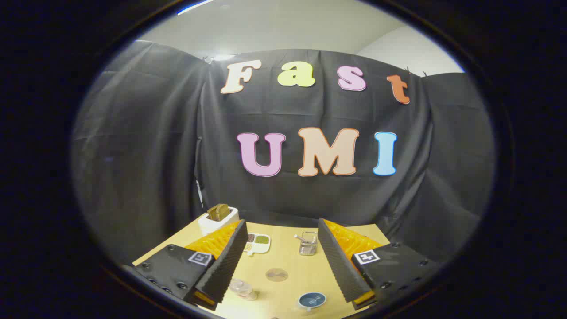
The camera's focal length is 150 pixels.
<question>Quick sanity check: the surface at <282, 173> more than 51 cm out from the camera?</question>
<answer>yes</answer>
<question>Which has more distance from the camera: the surface at <253, 76> or the surface at <387, 247>?</question>
<answer>The surface at <253, 76> is the more distant one.</answer>
<question>What's the distance from my viewpoint to the surface at <275, 133>?</question>
<answer>The surface at <275, 133> sits about 76.8 cm away.</answer>
<question>Does the surface at <304, 220> appear deeper in the image than the surface at <279, 226>?</question>
<answer>yes</answer>
<question>Tell me the distance from the viewpoint to the surface at <231, 78>.</question>
<answer>About 75.3 cm from the camera.</answer>
